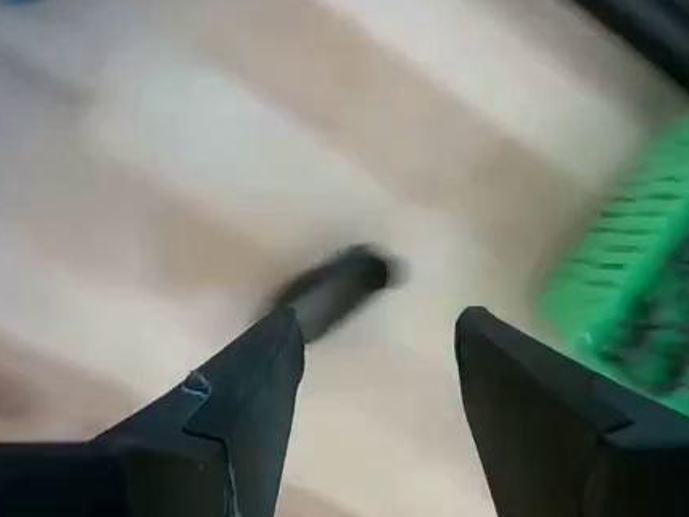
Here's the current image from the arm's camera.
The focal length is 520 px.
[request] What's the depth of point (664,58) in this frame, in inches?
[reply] 7.5 inches
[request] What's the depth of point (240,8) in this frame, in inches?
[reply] 7.1 inches
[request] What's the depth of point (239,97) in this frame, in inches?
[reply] 7.3 inches
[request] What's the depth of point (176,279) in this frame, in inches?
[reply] 7.6 inches
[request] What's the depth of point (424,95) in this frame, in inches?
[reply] 7.6 inches
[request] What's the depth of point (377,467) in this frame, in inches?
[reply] 8.5 inches
